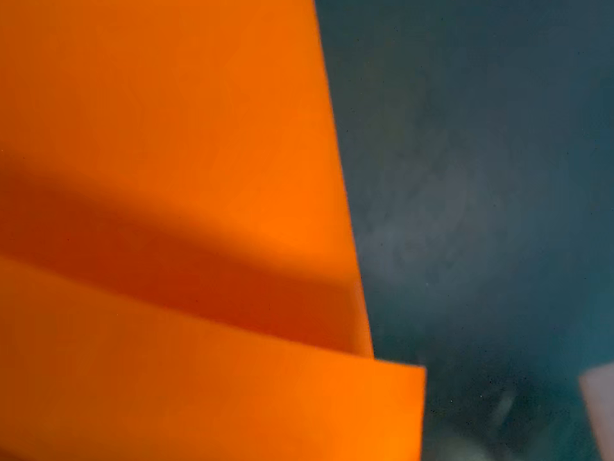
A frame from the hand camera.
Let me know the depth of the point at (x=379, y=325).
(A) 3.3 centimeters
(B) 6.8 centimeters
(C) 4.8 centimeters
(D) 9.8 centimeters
D

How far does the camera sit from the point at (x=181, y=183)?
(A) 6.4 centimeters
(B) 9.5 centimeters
A

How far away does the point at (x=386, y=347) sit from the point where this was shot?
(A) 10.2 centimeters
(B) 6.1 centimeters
A

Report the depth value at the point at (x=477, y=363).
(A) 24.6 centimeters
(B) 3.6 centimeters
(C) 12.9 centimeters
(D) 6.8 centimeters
C

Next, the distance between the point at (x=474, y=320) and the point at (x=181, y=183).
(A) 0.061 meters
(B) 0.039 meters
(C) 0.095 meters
C

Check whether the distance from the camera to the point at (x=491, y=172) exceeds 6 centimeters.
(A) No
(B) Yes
B

